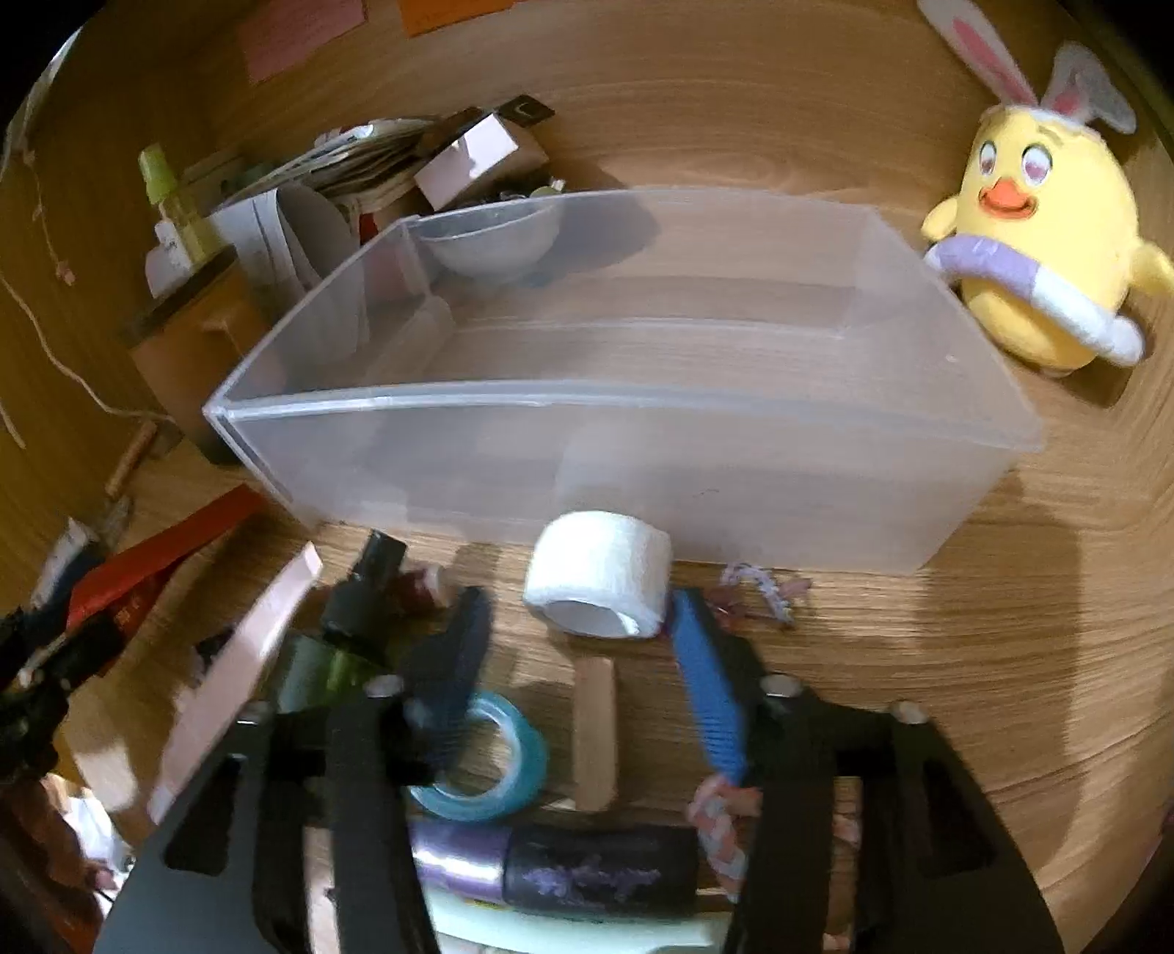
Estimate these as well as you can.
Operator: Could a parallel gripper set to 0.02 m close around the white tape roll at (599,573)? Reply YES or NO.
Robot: NO
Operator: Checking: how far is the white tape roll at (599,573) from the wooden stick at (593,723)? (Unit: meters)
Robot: 0.037 m
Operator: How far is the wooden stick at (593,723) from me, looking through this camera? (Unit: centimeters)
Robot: 9.7 cm
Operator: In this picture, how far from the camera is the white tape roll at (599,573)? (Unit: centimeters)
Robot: 10.7 cm
